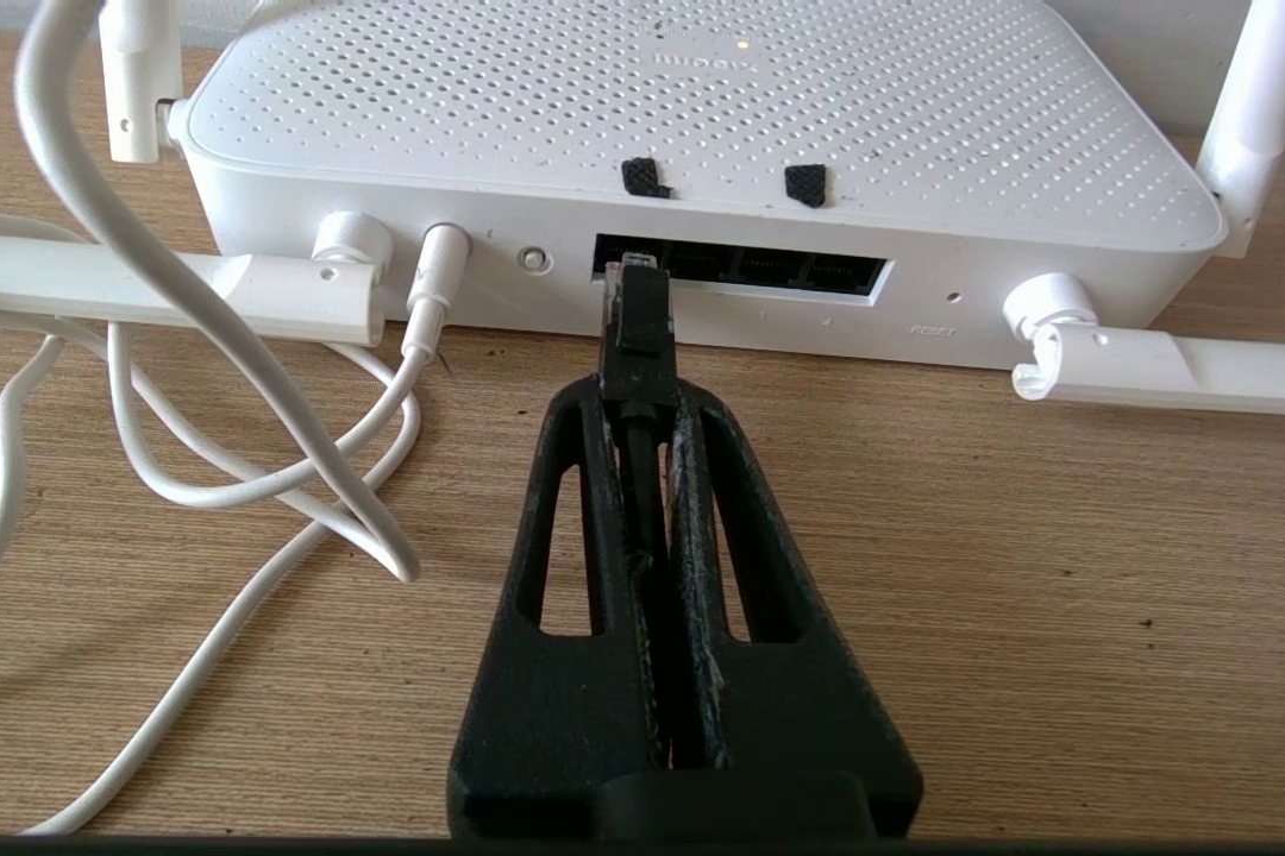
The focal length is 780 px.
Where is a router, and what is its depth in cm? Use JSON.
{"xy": [699, 106], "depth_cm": 16.3}
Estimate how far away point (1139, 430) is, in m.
0.165
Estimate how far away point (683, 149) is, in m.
0.154
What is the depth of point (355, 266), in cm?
13.9
